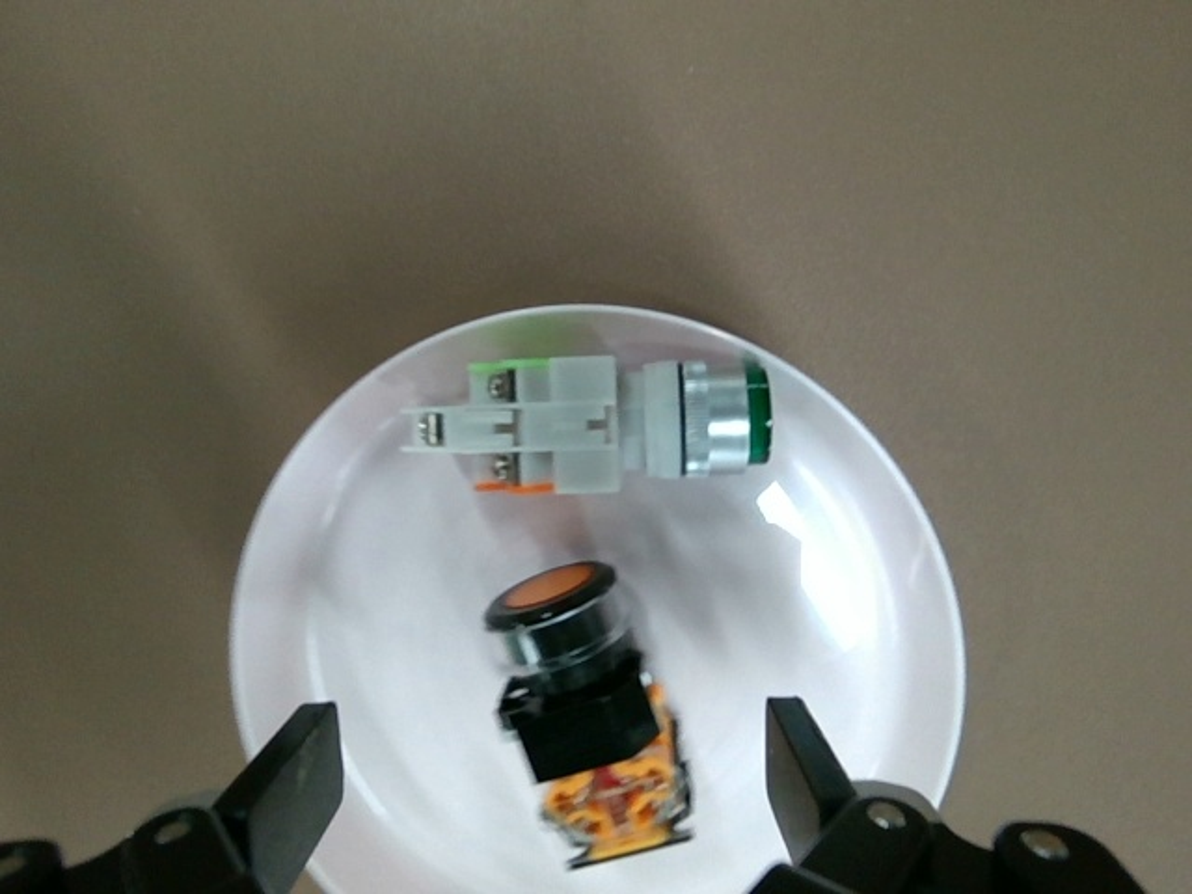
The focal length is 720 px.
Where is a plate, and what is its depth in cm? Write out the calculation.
Pixel: (792, 576)
Edges: (235, 599), (954, 599)
Span in pixels = 954 − 235 = 719 px
Physical span ≈ 18.1 cm
Depth = focal length × physical span / span in pixels = 720 × 18.1 / 719 = 18.1 cm
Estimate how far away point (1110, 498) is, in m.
0.18
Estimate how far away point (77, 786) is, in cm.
21.7
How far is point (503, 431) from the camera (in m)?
0.16
